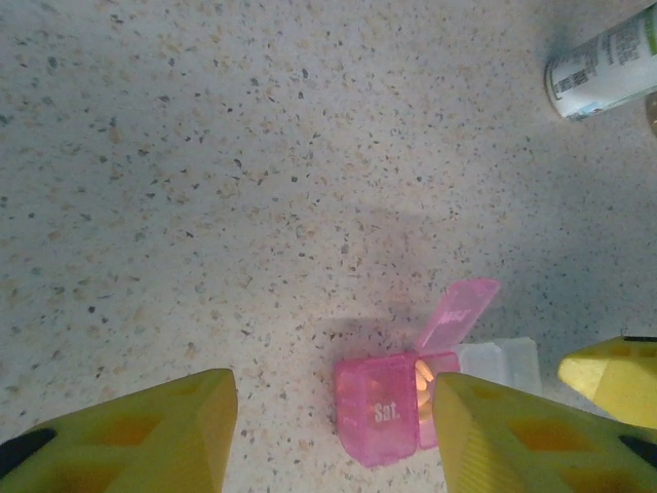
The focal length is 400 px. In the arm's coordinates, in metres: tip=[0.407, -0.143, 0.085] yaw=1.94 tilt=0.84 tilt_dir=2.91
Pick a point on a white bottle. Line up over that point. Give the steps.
White bottle: at (606, 67)
Spot straight below the gripper: (235, 365)
Offset right in the image ≈ 0.222 m
Offset up in the image ≈ 0.179 m
Image right, in the arm's axes = (cos(yaw), sin(yaw)) = (cos(1.94), sin(1.94)) = (-0.361, 0.933)
Image up, in the arm's axes = (-sin(yaw), cos(yaw)) = (-0.933, -0.361)
Move = offset right * image right + offset up * image up = 0.222 * (-0.361, 0.933) + 0.179 * (-0.933, -0.361) = (-0.247, 0.143) m
New position = tip + move = (0.407, -0.143) + (-0.247, 0.143) = (0.160, 0.000) m
Length of the move = sqrt((-0.247)^2 + 0.143^2) = 0.285 m
Lined up before the move (within 0.02 m)? 0.285 >= 0.02, so no
